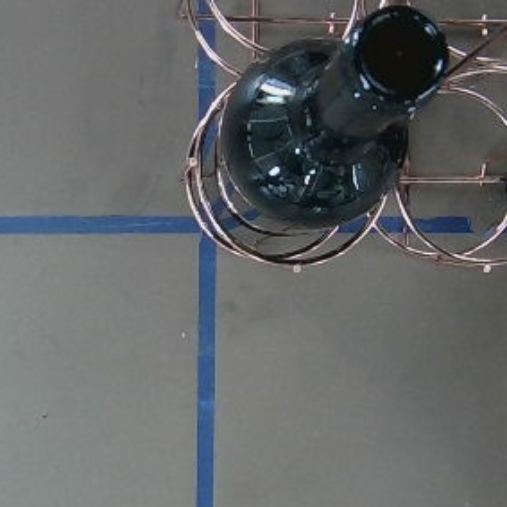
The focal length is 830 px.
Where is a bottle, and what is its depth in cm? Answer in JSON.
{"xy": [312, 129], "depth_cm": 27.8}
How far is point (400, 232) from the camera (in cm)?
47.4
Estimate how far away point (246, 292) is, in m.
0.472
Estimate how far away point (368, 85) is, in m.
0.213
